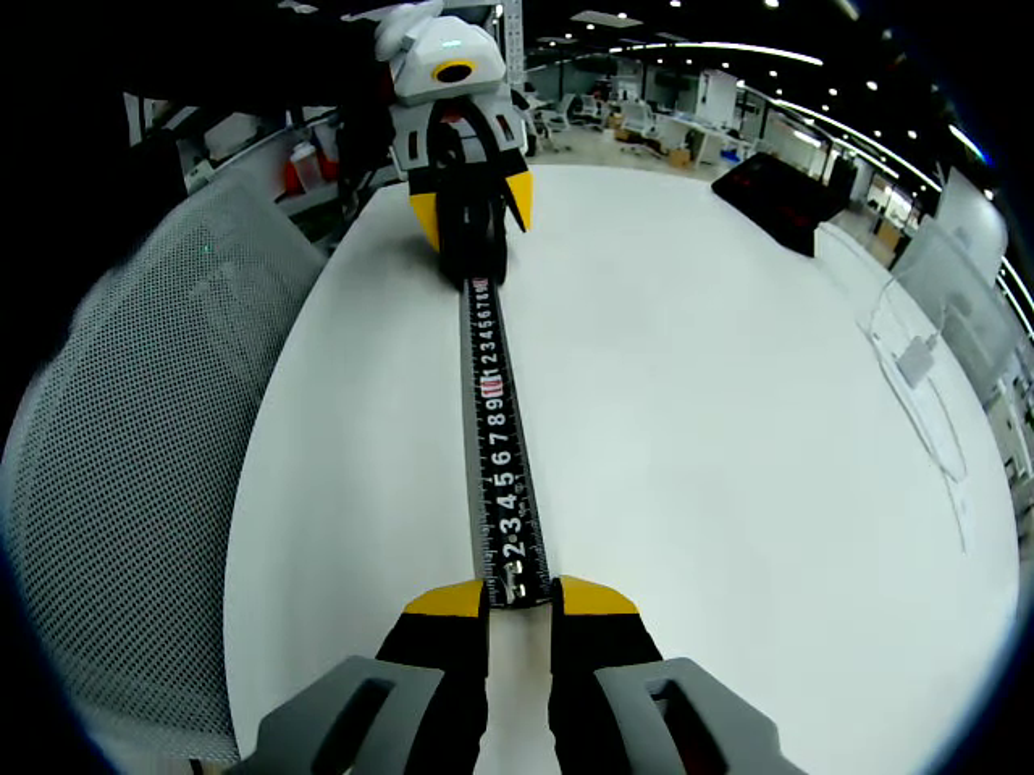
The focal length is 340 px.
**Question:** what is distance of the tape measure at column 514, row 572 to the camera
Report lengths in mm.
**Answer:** It's about 116 mm away.

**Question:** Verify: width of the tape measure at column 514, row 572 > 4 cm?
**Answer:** No

